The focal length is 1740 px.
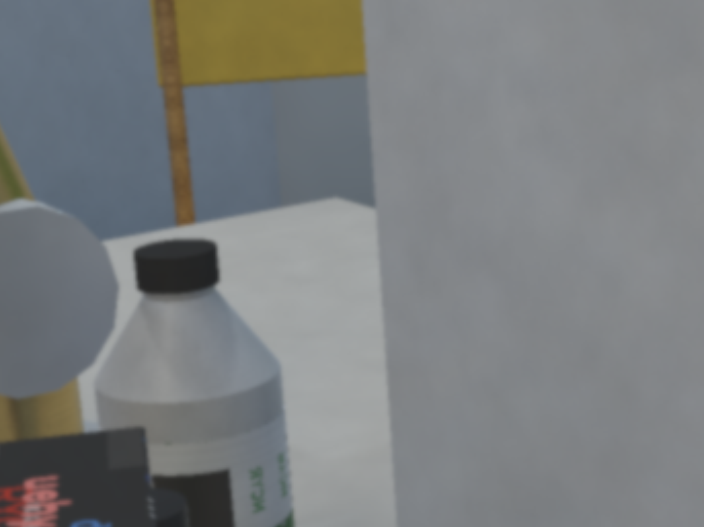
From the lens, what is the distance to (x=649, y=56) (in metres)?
0.44

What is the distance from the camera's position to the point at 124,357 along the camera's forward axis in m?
0.61

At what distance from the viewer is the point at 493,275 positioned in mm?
513

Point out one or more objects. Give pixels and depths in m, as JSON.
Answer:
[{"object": "bottle", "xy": [212, 439], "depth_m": 0.605}]

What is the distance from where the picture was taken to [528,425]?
0.51 m

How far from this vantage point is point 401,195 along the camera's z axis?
1.789ft

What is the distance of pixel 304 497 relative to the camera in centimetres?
79.4
